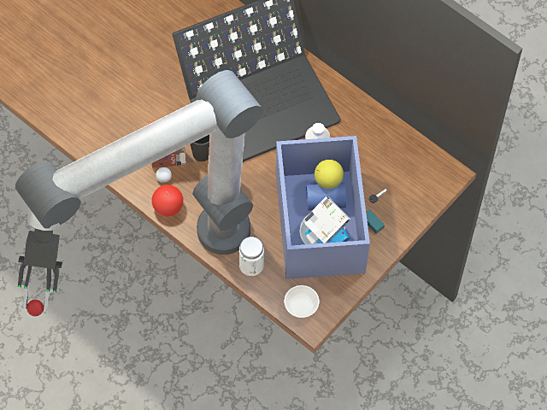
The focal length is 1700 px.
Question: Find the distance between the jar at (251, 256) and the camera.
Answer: 4.15 m or so.

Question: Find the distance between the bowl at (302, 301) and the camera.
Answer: 4.21 m or so.

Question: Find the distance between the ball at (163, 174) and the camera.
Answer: 4.33 m or so.

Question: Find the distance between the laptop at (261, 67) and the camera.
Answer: 4.50 m or so.

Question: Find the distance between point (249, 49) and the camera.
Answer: 4.45 m or so.

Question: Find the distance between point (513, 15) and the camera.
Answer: 5.65 m or so.

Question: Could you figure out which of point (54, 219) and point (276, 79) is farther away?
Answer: Point (276, 79), it's more distant.

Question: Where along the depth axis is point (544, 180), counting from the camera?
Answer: It's roughly 5.36 m from the lens.

